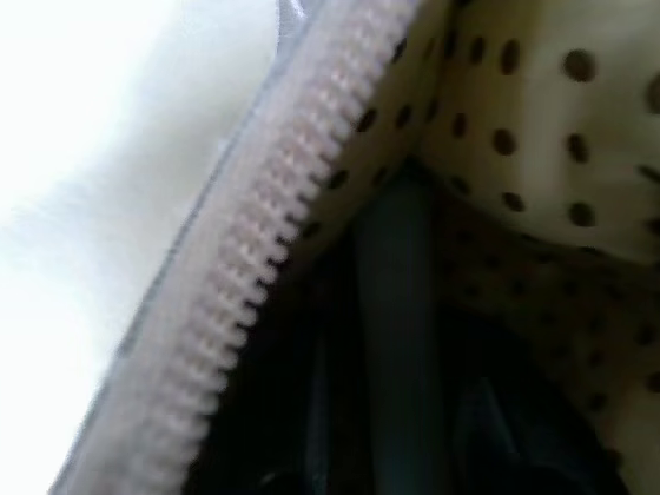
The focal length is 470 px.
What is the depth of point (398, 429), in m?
0.079
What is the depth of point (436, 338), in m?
0.080
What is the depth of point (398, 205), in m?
0.079
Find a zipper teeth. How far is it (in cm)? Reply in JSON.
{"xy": [276, 236], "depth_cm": 5.1}
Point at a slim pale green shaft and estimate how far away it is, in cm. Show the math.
Location: (398, 355)
Edge pixels: (368, 376), (439, 371)
Size in pixels = √((439 - 368)² + (376 - 371)²) = 71 px
Physical size ≈ 1.2 cm
Depth = focal length · physical size / size in pixels = 470 · 1.2 / 71 = 7.9 cm
